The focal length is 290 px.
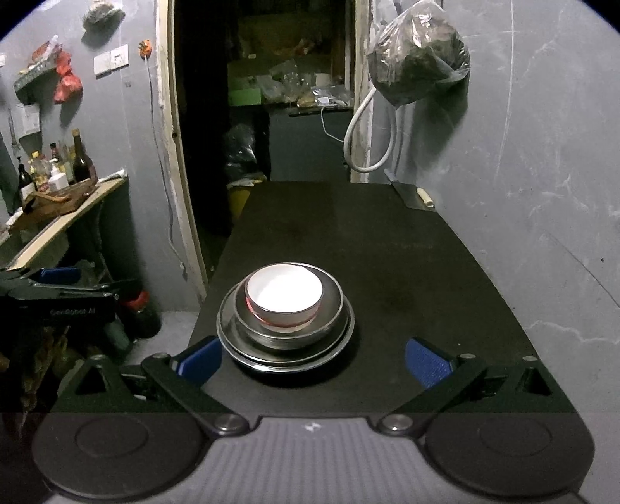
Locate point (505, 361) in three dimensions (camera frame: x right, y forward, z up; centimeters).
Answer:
(24.7, 29.6, -12.4)

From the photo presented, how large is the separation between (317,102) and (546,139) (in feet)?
4.180

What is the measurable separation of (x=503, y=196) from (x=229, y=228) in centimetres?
181.1

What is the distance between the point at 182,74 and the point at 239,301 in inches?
41.20

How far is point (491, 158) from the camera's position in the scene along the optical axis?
41.0 centimetres

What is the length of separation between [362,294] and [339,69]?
197.8cm

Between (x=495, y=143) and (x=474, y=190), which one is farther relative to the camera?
(x=474, y=190)

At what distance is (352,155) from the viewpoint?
3.339 feet

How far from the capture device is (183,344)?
1.208 metres

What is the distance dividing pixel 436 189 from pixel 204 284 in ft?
3.591

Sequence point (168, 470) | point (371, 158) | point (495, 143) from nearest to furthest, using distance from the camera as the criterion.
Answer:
point (168, 470)
point (495, 143)
point (371, 158)

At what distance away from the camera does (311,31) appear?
1.571 m

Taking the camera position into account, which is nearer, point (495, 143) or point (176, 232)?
point (495, 143)

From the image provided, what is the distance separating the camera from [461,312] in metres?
0.376

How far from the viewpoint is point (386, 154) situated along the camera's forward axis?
88.9 cm

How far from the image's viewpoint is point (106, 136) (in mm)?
831

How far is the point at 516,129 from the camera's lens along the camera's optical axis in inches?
12.75

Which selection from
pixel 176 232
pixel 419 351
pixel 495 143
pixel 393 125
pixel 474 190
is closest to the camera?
pixel 419 351

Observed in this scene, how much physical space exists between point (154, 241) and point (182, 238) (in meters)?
0.142

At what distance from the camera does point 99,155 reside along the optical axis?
0.866 metres

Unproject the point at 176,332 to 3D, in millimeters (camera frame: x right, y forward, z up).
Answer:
(-672, 1259, -324)

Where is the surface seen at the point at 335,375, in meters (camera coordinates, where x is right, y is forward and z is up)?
(0.024, 0.297, -0.120)
